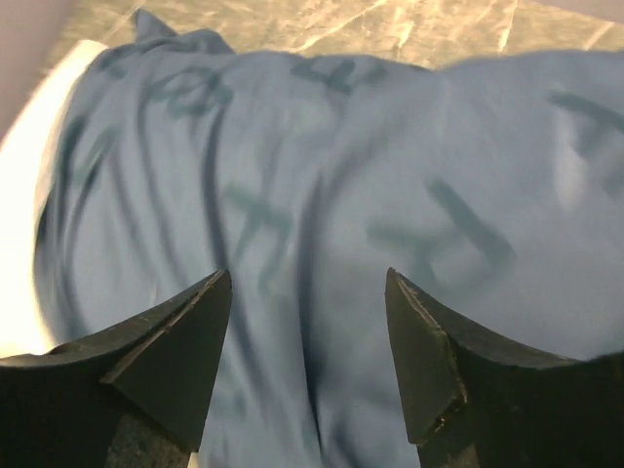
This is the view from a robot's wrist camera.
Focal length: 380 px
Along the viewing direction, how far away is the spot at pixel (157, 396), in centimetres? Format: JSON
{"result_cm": 8.3}
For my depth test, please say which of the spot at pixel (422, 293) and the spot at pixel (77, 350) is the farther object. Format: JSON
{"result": "spot at pixel (422, 293)"}
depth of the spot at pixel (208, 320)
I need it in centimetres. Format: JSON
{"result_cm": 11.8}
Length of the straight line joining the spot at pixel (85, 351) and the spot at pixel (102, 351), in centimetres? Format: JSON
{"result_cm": 0.4}
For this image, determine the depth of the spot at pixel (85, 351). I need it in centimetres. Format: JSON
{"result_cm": 7.2}
